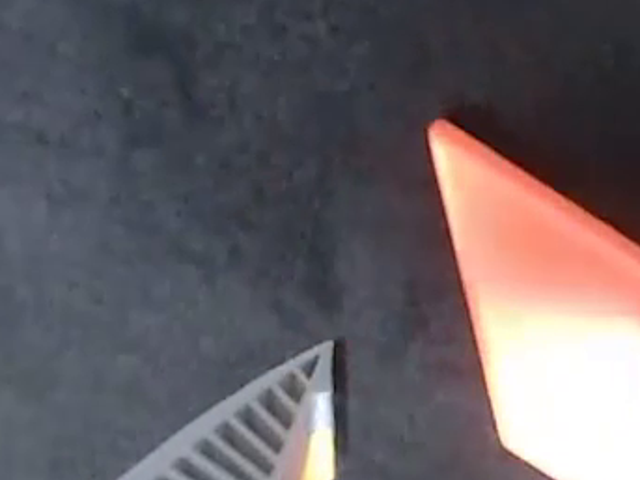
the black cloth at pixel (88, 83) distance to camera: 12.9cm
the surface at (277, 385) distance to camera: 11.7cm
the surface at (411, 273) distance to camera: 12.9cm
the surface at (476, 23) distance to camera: 11.2cm
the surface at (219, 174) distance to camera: 13.0cm
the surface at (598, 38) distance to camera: 10.9cm
